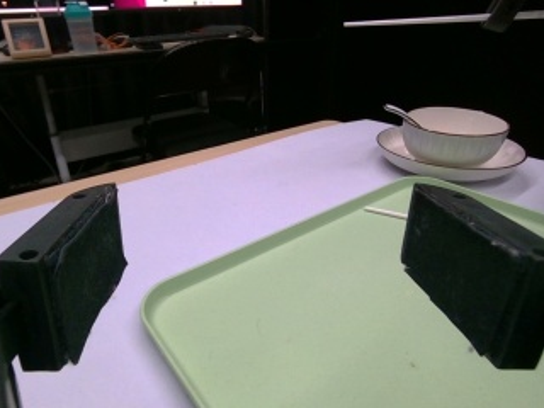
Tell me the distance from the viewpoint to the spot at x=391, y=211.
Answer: 41.3 cm
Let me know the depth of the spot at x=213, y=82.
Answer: 119.1 cm
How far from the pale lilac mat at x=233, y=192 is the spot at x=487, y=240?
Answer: 38.3 cm
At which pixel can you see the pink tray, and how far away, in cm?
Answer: pink tray not visible
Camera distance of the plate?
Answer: 49.9 cm
